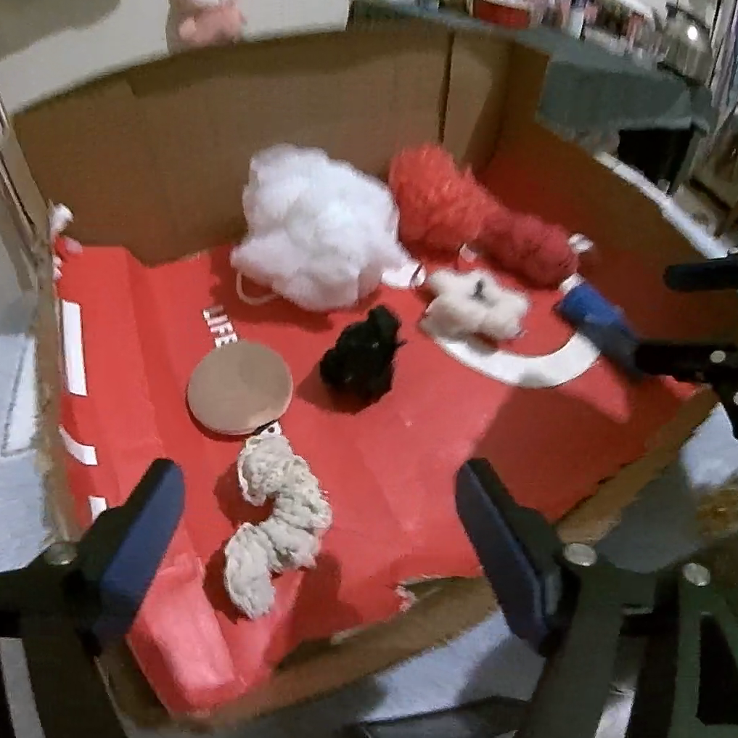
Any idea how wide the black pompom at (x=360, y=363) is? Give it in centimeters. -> roughly 4.3 cm
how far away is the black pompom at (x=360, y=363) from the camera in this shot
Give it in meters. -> Maybe 0.201 m.
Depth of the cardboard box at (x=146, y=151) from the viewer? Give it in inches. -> Around 8.9 in.
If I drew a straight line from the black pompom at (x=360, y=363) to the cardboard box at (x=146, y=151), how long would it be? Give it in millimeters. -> The distance is about 171 mm.
